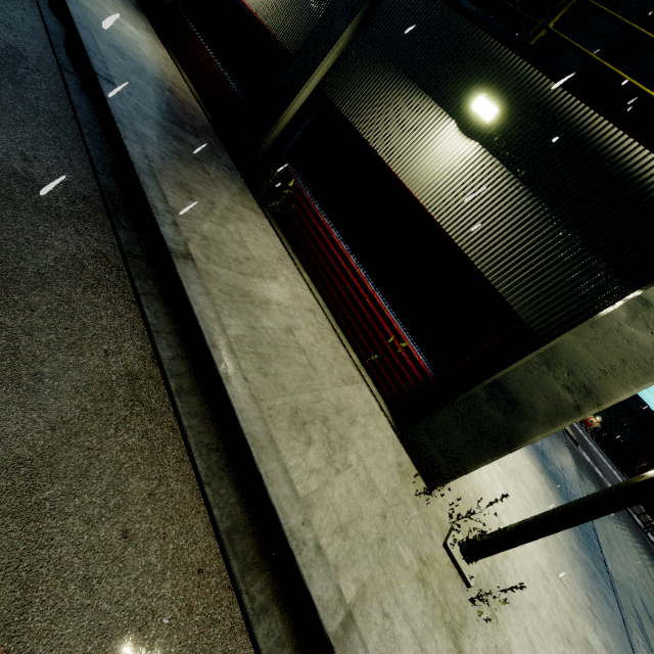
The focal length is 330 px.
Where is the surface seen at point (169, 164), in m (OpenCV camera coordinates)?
(-2.56, -2.64, 5.30)

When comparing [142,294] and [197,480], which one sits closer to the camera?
[197,480]

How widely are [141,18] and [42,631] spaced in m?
14.3

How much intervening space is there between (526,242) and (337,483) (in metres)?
4.31

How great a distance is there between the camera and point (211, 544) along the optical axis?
2.50m

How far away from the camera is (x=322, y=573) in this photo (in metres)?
2.69

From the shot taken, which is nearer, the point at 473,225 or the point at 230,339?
the point at 230,339

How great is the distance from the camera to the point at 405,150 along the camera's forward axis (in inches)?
236

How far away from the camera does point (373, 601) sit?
292cm

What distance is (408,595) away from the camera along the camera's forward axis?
3.26m

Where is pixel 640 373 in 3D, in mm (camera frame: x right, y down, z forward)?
(3779, 561, 3945)

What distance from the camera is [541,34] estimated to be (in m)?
5.05

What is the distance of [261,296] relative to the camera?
189 inches

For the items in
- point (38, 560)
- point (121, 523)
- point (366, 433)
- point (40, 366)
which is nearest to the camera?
point (38, 560)

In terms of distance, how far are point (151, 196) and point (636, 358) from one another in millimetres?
6420

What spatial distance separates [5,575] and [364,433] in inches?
141

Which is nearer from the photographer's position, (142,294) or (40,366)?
(40,366)

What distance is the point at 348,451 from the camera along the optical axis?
4.02m

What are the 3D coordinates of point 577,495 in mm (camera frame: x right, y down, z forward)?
(10291, 6896, 13414)

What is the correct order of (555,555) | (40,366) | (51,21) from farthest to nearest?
(555,555)
(51,21)
(40,366)

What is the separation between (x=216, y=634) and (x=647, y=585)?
2026 cm

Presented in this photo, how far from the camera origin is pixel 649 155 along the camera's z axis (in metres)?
4.18

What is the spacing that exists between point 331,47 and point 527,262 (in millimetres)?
5980
